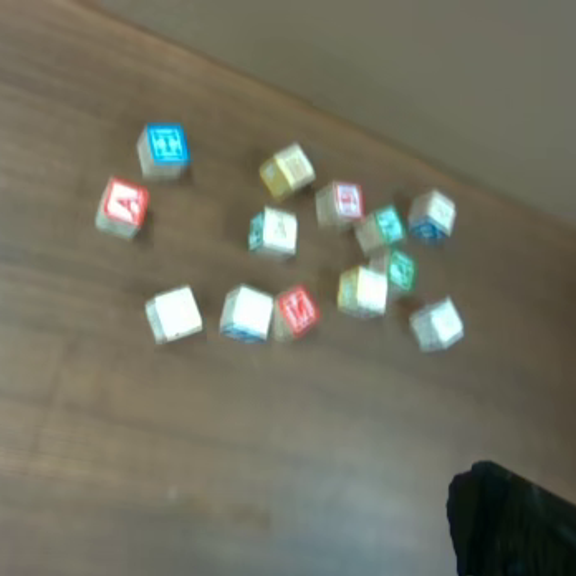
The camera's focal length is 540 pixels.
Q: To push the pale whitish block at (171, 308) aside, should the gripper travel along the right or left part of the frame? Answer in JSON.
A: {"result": "left"}
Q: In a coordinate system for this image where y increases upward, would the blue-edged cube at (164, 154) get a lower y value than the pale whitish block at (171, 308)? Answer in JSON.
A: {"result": "no"}
